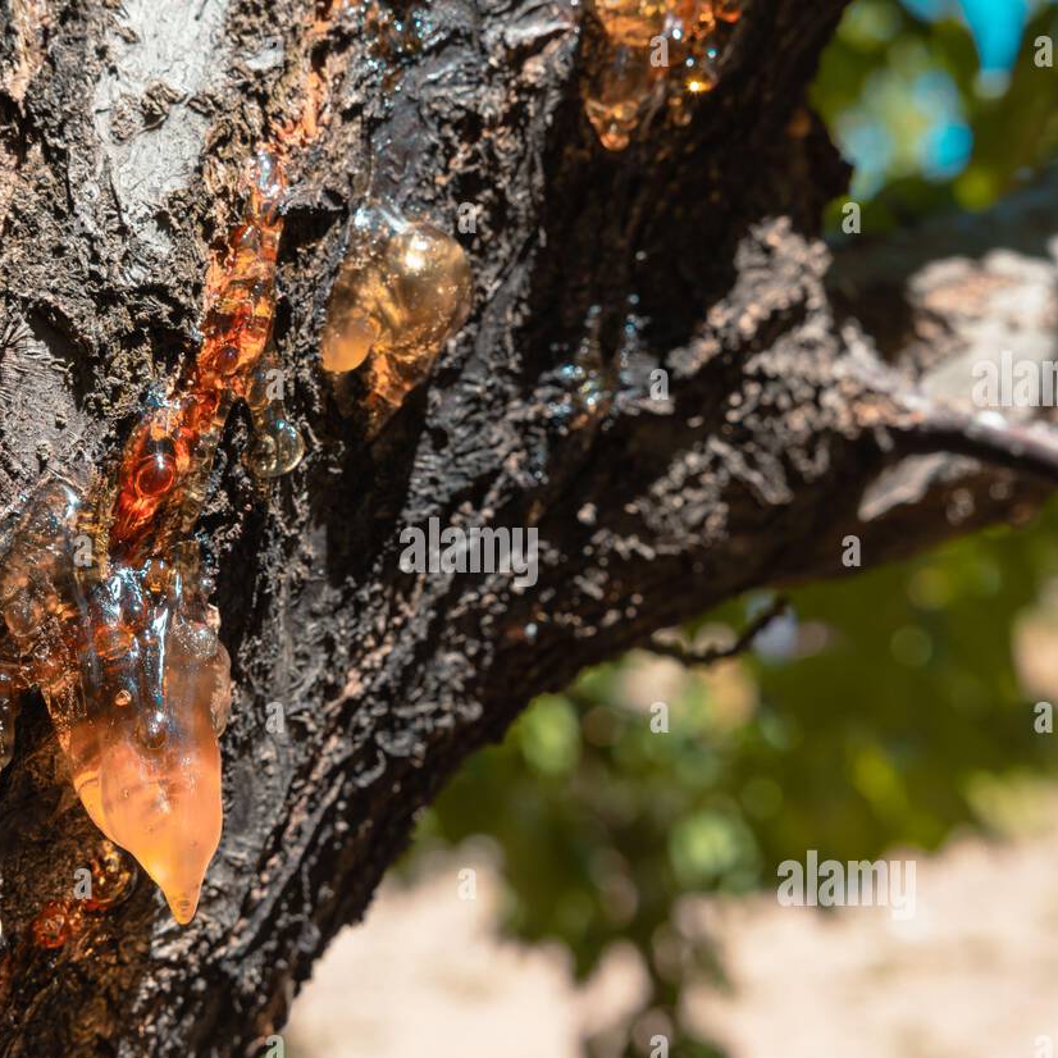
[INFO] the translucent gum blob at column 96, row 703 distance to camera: 29 cm.
